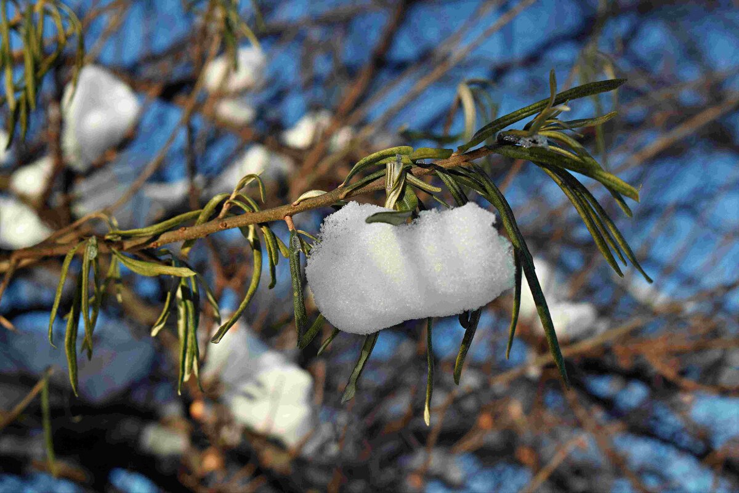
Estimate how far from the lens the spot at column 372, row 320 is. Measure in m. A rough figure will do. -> 0.22 meters.
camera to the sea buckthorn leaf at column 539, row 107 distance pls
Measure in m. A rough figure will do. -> 0.22 meters.
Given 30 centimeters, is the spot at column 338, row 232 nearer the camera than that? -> Yep.
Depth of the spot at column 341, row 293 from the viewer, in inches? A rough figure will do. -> 9 inches.
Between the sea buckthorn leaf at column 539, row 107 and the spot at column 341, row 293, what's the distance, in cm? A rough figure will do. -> 8 centimeters.
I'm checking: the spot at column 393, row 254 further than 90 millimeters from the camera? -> Yep.
